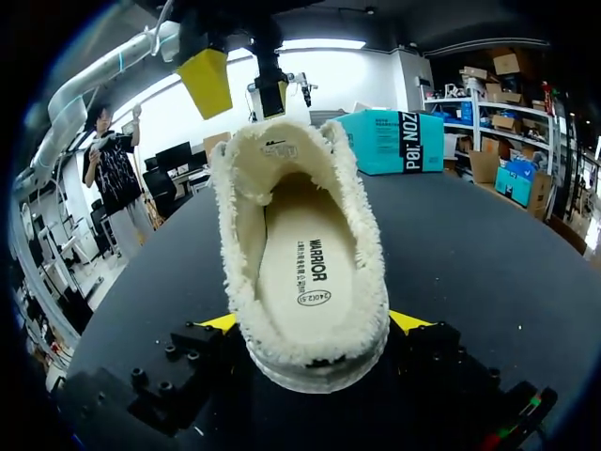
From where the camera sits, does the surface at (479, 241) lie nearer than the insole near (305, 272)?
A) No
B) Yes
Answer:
A) No
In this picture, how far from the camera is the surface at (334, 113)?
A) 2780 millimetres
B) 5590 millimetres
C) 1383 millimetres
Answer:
A) 2780 millimetres
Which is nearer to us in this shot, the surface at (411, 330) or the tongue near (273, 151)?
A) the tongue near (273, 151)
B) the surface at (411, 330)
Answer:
B) the surface at (411, 330)
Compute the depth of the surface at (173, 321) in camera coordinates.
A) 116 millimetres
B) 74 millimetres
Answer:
A) 116 millimetres
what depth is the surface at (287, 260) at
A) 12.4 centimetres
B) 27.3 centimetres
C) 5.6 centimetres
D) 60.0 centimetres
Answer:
A) 12.4 centimetres
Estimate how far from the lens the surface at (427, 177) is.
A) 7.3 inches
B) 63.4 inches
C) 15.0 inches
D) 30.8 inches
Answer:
C) 15.0 inches
